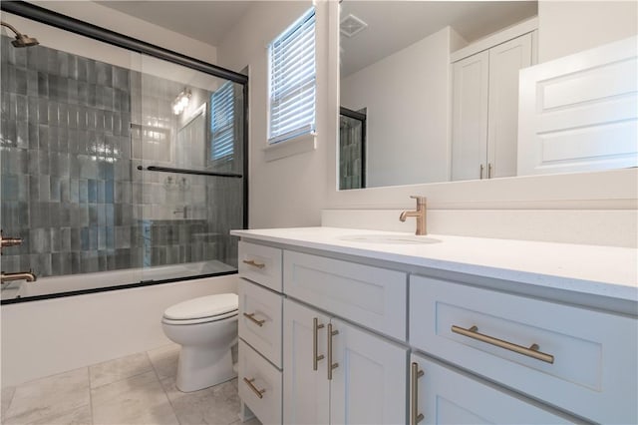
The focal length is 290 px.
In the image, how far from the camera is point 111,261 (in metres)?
2.49

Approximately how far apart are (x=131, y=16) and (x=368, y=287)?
3.13 m

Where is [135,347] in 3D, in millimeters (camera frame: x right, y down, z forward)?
(-1226, 900, 1930)

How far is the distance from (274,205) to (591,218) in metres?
1.72

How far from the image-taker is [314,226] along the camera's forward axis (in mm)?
1732

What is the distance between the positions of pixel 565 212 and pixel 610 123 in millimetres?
263

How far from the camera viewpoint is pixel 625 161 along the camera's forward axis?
0.76m

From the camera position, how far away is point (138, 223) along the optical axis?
2.50m

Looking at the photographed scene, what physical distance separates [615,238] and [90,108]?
132 inches

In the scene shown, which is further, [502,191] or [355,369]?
[502,191]

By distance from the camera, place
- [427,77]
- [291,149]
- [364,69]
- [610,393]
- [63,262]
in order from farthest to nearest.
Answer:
[63,262] > [291,149] > [364,69] > [427,77] > [610,393]

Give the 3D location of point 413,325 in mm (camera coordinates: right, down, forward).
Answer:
(206, 248, 634)

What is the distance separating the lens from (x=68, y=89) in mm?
2379

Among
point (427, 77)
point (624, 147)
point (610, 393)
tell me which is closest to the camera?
point (610, 393)

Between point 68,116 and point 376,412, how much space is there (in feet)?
10.0

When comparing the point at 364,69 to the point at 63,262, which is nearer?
the point at 364,69

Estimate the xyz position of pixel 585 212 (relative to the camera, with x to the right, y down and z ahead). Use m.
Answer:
(0.73, 0.00, 0.80)

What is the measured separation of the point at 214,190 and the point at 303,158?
1.11 metres

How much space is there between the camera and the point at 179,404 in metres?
1.43

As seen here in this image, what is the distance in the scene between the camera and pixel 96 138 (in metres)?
2.48

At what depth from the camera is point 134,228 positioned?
8.31 ft

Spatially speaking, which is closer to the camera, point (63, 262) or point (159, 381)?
point (159, 381)

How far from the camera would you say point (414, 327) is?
24.9 inches
